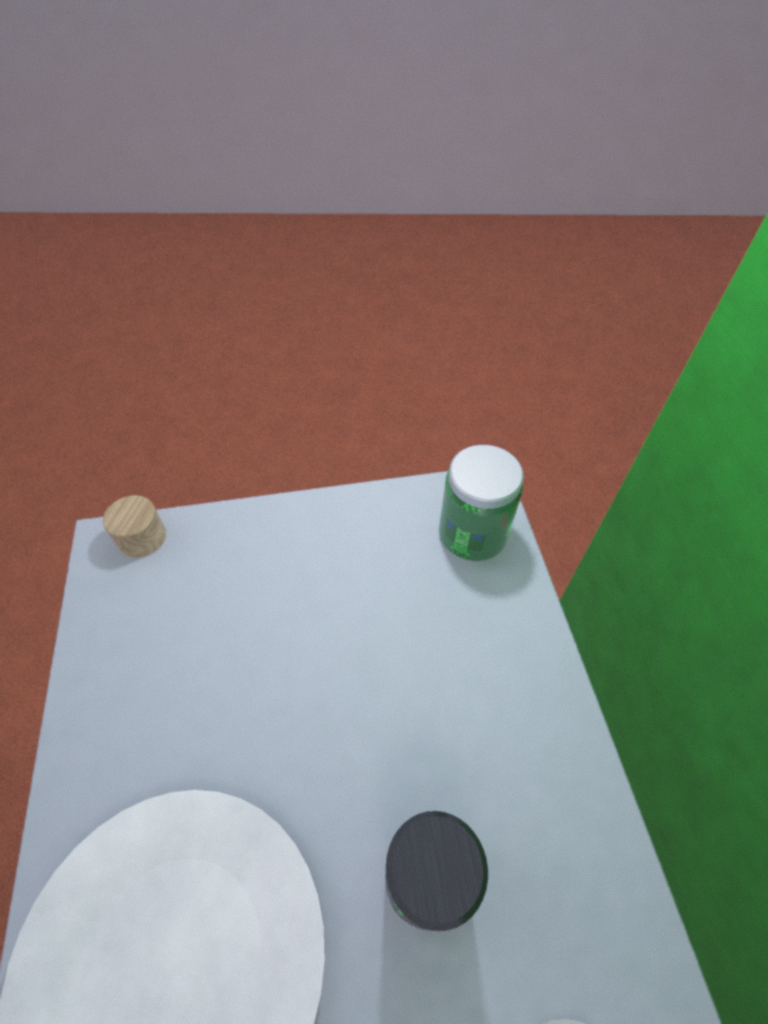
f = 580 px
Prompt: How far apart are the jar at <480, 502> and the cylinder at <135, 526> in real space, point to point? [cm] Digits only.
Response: 36.2

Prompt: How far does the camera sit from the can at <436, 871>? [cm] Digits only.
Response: 36.7

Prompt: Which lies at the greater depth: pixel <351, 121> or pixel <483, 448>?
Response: pixel <351, 121>

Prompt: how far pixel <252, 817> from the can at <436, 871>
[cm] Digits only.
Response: 18.3

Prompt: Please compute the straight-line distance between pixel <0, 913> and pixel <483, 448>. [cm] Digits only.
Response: 115.0

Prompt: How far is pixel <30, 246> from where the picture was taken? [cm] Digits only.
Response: 223.1

